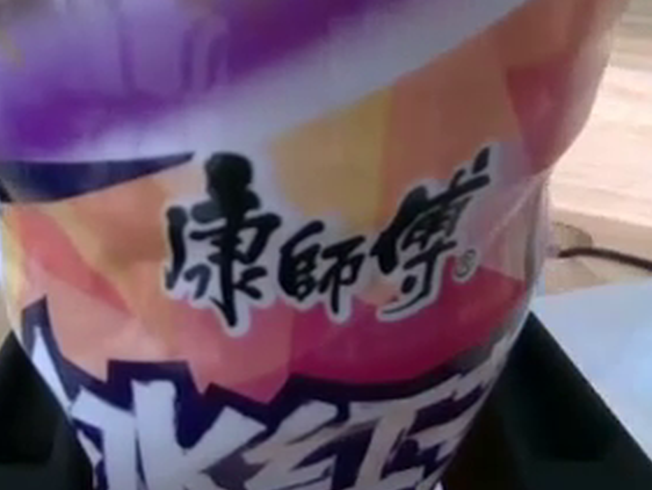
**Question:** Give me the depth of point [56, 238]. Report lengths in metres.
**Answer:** About 0.061 metres.

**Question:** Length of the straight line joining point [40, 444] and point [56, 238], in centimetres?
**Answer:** About 3.4 centimetres.

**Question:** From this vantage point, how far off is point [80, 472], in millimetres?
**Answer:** About 79 millimetres.

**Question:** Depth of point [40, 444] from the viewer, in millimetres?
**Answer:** About 83 millimetres.

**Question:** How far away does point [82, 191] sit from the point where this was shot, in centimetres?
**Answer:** About 5.8 centimetres.

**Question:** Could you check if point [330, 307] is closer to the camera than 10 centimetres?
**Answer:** Yep.

